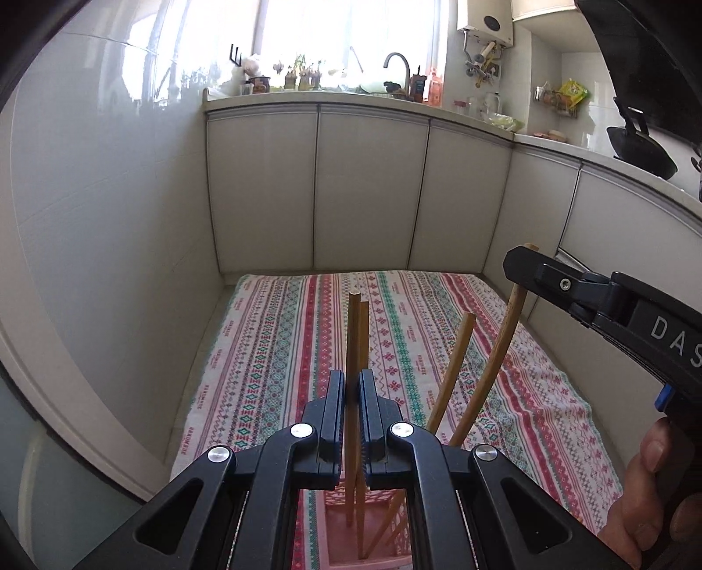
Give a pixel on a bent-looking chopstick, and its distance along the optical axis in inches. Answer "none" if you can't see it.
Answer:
(504, 342), 5.0 in
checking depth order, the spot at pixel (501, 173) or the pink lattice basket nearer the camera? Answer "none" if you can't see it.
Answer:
It's the pink lattice basket.
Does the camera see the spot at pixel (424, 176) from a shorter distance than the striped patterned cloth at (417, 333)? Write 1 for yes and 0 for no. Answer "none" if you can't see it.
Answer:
0
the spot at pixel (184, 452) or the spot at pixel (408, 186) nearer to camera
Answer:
That would be the spot at pixel (184, 452).
